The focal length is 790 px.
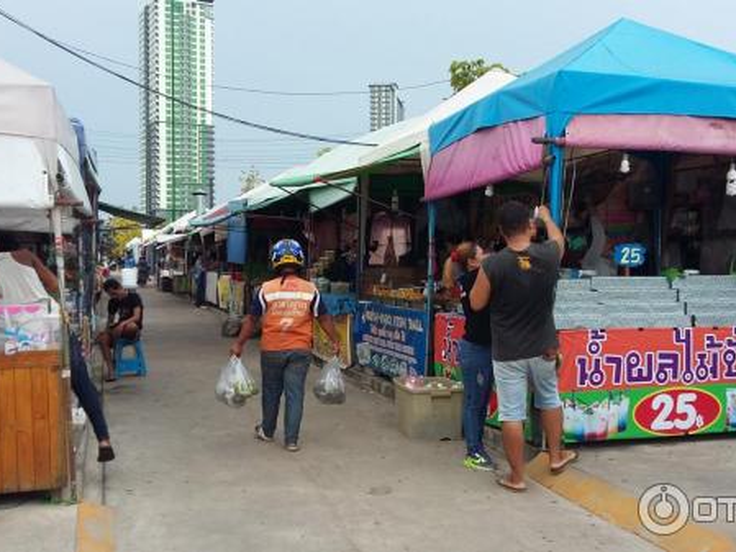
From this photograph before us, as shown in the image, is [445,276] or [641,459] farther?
[445,276]

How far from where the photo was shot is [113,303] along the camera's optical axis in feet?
34.6

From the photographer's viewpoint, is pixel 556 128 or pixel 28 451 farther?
pixel 556 128

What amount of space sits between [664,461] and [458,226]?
17.0ft

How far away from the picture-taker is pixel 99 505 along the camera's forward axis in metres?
4.98

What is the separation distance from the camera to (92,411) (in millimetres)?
5513

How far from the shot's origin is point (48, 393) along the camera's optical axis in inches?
191

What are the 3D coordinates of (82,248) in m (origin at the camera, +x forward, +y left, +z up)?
(11.15, 3.96, 0.39)

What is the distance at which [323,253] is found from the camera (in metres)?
15.1

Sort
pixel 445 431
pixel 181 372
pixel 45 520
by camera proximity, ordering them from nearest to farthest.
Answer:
pixel 45 520 → pixel 445 431 → pixel 181 372

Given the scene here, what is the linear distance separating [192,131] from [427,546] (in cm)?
2237

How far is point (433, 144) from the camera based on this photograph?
26.7 ft

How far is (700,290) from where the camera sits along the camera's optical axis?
6.67 metres

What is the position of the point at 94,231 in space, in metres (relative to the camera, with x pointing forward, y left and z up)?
(13.24, 4.52, 0.73)

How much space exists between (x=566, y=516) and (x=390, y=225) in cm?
694

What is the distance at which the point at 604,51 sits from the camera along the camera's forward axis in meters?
6.28

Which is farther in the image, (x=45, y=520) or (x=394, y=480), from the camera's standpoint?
(x=394, y=480)

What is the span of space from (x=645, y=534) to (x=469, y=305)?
206 cm

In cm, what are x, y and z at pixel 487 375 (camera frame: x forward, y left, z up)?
(592, -90, -75)

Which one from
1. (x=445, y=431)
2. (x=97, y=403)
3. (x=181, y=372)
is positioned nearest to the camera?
(x=97, y=403)

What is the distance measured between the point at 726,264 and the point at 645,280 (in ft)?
6.66

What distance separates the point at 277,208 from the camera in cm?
1692

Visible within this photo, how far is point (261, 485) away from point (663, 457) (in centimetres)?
299
